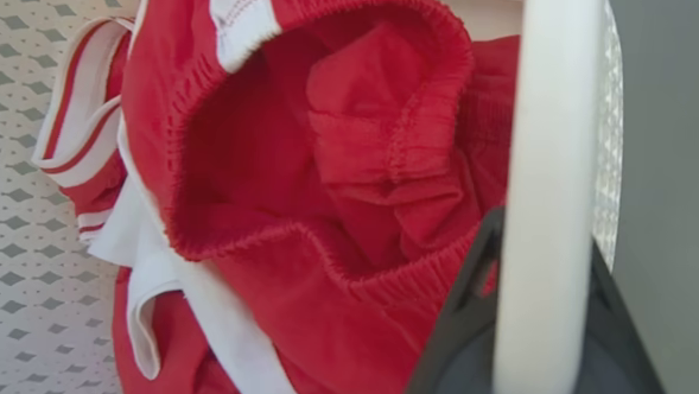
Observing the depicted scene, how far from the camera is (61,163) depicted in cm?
28.9

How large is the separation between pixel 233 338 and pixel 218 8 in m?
0.113

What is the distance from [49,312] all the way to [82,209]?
0.155 ft

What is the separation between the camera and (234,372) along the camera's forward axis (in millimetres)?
221

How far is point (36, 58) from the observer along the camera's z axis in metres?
0.290

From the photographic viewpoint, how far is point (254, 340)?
21.9 cm

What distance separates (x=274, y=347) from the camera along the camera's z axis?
0.215 m

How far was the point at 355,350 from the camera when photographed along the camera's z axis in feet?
0.613

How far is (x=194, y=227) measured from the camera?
19.1 cm

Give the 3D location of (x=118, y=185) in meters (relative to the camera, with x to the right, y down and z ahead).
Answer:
(-0.100, -0.006, 0.297)

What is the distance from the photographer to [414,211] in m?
0.177

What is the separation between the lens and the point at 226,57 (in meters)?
0.164

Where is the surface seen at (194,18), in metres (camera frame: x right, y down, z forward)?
(-0.041, -0.049, 0.173)

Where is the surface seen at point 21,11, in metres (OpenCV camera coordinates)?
(-0.133, -0.078, 0.280)
